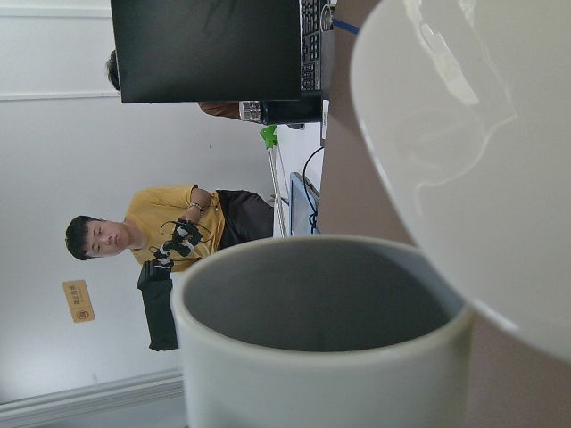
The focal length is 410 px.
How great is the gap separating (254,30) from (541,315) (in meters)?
0.698

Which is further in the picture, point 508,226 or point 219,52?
point 219,52

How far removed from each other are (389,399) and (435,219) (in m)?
0.084

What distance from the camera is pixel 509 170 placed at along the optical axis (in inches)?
6.07

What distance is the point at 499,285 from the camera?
14.0 centimetres

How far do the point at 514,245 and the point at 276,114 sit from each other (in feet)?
2.527

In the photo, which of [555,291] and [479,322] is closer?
[555,291]

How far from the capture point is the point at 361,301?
5.57 inches

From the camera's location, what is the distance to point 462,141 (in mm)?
164

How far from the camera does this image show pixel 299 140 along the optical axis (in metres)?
1.256

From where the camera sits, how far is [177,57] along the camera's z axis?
0.693m

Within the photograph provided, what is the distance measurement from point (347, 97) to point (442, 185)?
0.525m

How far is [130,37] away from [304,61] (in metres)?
0.366

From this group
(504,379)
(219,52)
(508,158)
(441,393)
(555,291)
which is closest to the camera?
(441,393)

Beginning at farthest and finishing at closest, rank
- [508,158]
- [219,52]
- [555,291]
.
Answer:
[219,52]
[508,158]
[555,291]

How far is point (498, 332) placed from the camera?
40.3cm

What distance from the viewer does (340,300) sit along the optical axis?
0.480 ft

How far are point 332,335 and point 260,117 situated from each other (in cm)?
78.0

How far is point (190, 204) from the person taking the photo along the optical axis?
6.627ft

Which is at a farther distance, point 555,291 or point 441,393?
point 555,291

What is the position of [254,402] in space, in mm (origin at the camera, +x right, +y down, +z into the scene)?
(-6, 38, 82)

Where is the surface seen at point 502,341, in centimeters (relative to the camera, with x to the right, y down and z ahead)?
(20.9, 12.4, 39.9)

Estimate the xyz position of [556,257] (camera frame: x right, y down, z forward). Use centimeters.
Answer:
(9.0, 1.5, 13.8)
